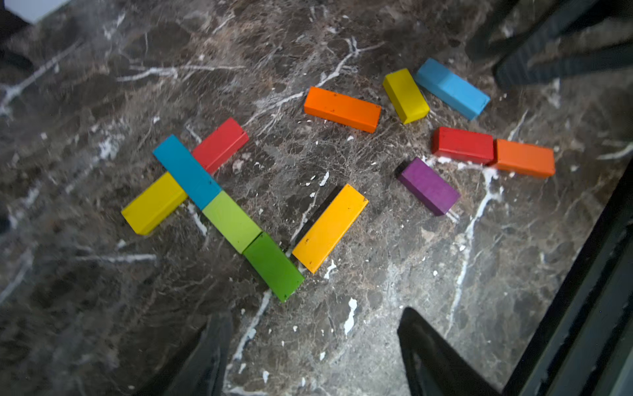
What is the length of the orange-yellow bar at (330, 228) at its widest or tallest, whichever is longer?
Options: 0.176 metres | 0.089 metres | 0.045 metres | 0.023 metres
0.089 metres
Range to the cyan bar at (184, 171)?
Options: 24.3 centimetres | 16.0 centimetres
24.3 centimetres
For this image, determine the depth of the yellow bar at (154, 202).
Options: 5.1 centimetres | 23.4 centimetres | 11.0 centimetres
23.4 centimetres
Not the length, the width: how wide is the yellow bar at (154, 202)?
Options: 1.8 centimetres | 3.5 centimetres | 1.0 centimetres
3.5 centimetres
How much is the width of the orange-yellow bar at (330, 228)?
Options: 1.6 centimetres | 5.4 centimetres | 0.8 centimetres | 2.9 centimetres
2.9 centimetres
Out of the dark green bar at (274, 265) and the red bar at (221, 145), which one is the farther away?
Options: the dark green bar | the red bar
the red bar
